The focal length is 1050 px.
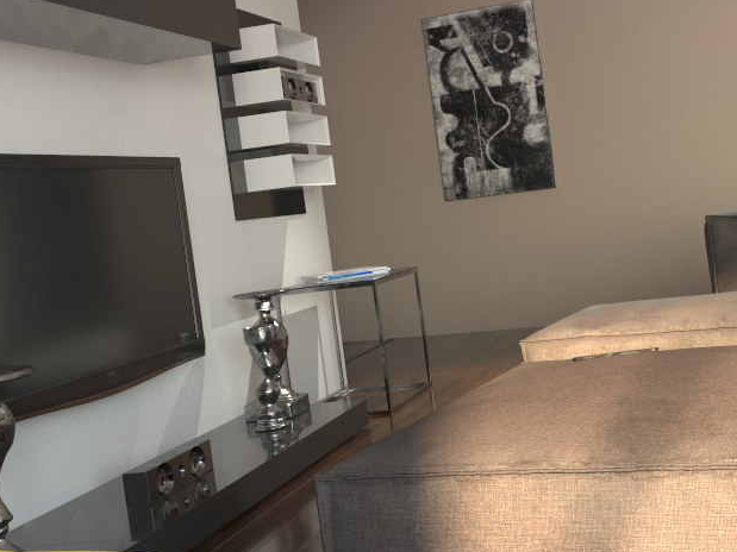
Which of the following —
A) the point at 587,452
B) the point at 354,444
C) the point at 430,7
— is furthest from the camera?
the point at 430,7

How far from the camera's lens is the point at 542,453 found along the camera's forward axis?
1.77 metres

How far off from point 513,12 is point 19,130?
3805 mm

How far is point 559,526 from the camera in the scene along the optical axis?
1.70 metres

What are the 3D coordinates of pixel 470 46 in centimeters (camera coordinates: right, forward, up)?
(63, 649, 143)

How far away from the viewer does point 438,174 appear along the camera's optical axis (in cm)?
672

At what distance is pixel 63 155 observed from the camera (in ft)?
10.4

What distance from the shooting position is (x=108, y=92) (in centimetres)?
367

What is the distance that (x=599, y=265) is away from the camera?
6.27 m

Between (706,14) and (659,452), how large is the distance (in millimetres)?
4728

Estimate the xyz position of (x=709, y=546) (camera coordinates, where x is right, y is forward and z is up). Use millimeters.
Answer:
(523, 1577, -421)

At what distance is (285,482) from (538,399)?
161cm

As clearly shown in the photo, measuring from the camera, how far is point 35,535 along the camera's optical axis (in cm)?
294

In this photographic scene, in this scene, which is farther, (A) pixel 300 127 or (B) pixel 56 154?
(A) pixel 300 127

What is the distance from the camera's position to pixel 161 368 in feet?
11.6

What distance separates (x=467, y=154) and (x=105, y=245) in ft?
11.8

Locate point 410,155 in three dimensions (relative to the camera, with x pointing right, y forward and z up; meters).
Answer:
(0.27, 6.80, 0.78)

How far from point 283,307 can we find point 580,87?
8.30 feet

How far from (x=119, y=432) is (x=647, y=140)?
3.71m

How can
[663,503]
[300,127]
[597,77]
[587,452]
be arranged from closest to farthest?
[663,503] → [587,452] → [300,127] → [597,77]

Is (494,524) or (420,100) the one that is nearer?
(494,524)

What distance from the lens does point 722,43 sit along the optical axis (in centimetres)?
576

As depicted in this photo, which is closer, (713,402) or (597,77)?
(713,402)
